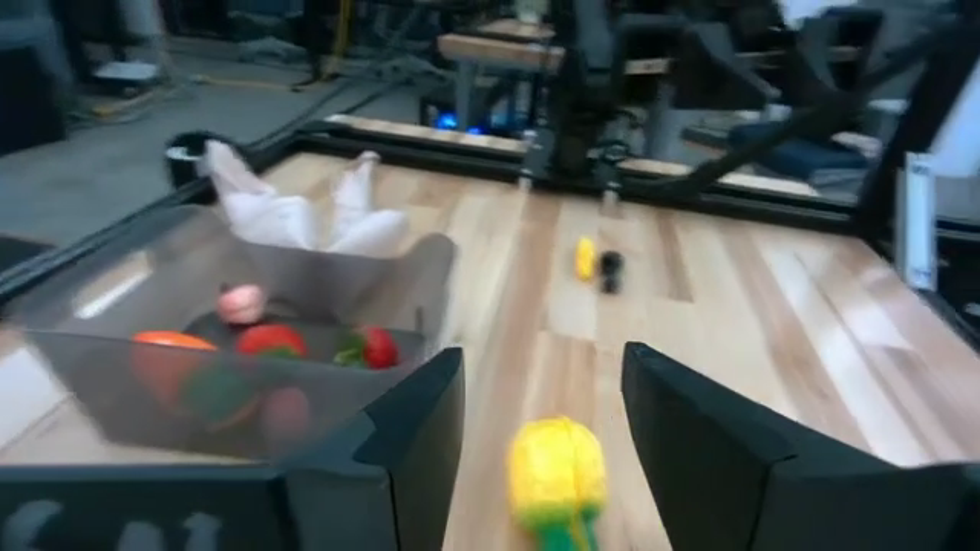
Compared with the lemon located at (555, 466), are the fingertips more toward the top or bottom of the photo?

top

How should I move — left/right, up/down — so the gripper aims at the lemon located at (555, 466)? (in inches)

right: 0.7 in / down: 4.1 in

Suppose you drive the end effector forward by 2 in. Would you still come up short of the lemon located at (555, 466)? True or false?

true

